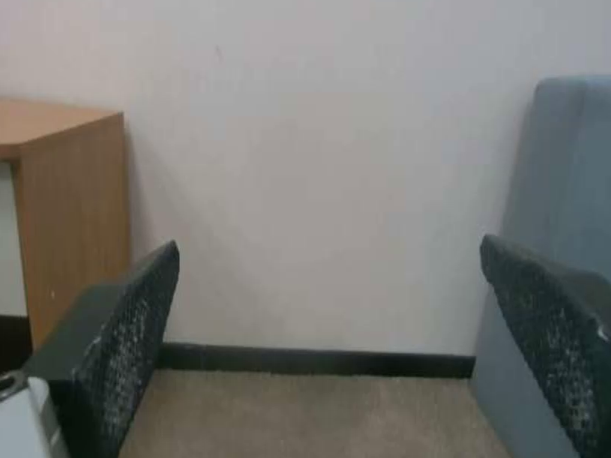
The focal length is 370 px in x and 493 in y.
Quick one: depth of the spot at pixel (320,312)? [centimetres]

The camera is 84.8 centimetres from the spot at pixel (320,312).

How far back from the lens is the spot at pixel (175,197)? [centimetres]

74.4 centimetres from the camera.

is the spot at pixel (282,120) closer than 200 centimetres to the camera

Yes.

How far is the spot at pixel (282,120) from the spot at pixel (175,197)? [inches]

I get 9.8 inches.

